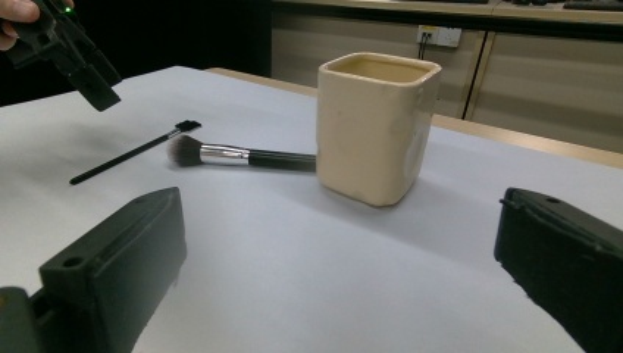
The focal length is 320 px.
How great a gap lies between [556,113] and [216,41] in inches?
58.09

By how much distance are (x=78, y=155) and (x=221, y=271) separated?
25.3 cm

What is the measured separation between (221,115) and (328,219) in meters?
0.262

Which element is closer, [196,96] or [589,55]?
[196,96]

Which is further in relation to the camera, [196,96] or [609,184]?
[196,96]

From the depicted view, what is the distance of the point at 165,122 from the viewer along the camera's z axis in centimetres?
42.7

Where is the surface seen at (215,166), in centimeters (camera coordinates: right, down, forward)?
(-9.9, -0.9, 33.1)

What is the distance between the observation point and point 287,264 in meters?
0.222

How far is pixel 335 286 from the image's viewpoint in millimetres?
207

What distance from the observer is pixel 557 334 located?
0.584ft

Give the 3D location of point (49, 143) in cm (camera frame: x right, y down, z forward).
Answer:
(-31.0, -3.8, 37.5)

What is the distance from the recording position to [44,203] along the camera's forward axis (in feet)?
0.909

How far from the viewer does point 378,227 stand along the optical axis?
0.254 metres

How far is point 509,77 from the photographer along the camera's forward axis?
1.281m

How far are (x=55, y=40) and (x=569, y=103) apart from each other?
1.544 meters

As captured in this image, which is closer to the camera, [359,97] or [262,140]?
[359,97]

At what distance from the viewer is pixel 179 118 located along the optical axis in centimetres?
44.0
